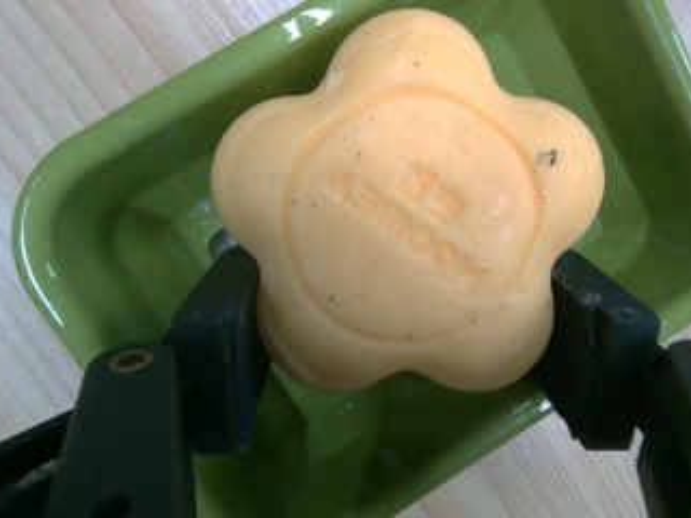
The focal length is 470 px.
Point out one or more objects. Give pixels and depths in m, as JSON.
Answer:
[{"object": "green soap dish", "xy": [681, 141], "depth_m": 0.083}]

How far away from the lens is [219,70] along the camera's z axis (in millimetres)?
76

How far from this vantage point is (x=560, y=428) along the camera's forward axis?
0.13 metres

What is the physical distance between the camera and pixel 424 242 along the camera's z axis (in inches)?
2.59

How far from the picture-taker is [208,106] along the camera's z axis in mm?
76

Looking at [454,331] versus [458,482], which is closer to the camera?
[454,331]

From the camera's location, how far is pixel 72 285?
0.08m

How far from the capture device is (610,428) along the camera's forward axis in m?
0.07

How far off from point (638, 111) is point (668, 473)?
0.07 m

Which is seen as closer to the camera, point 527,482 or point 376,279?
point 376,279

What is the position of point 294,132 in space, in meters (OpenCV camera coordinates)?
(-0.007, -0.018, 0.067)

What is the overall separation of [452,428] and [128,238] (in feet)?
0.26

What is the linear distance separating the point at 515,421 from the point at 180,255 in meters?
0.08

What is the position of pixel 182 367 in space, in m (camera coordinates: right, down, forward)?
(-0.024, 0.016, 0.070)

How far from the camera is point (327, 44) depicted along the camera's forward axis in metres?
0.07

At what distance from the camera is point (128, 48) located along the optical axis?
111mm
